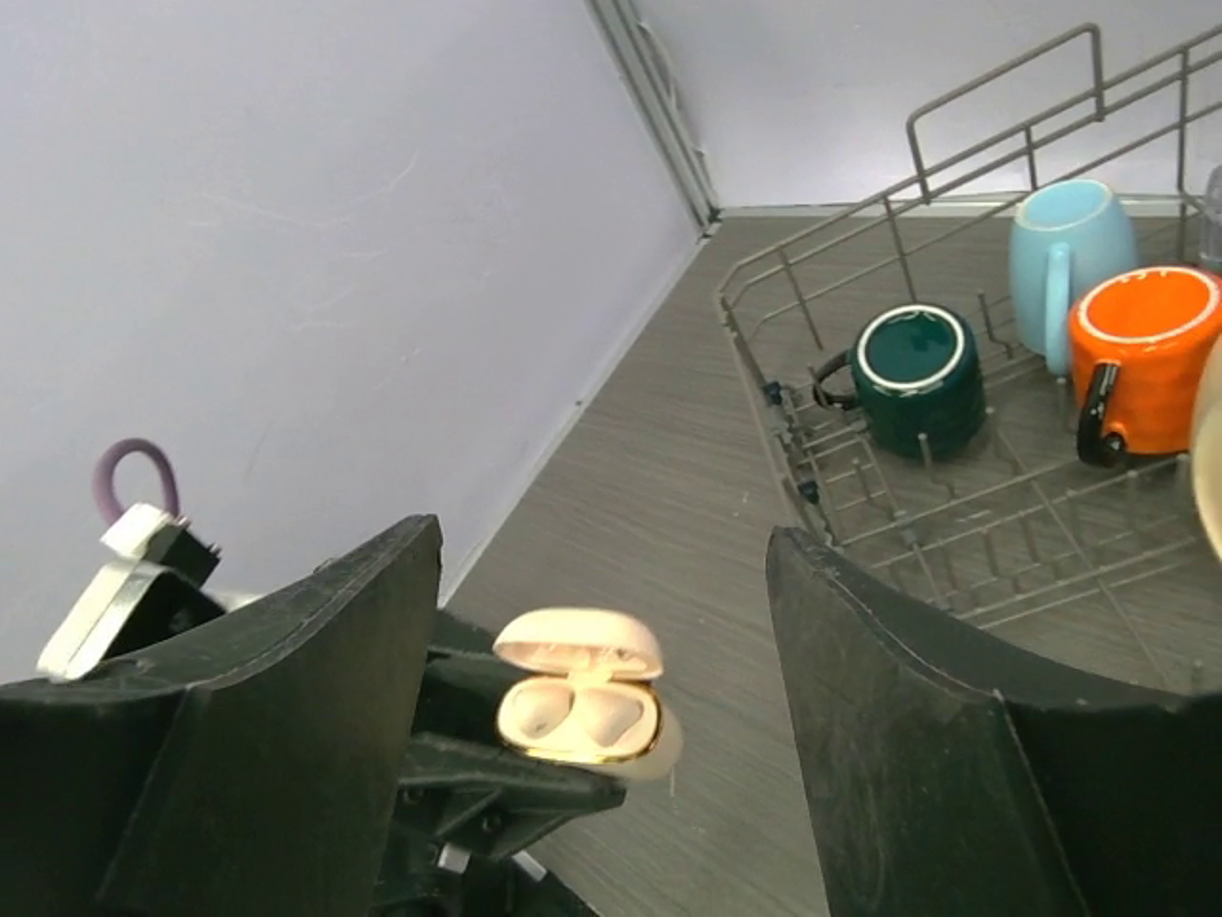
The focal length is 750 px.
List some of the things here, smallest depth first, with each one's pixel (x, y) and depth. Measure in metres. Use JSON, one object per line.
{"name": "orange mug", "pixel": [1142, 341], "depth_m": 0.422}
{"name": "metal dish rack", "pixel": [1104, 572], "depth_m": 0.447}
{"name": "light blue mug", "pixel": [1068, 237], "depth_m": 0.481}
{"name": "dark green mug", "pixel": [915, 367], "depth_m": 0.500}

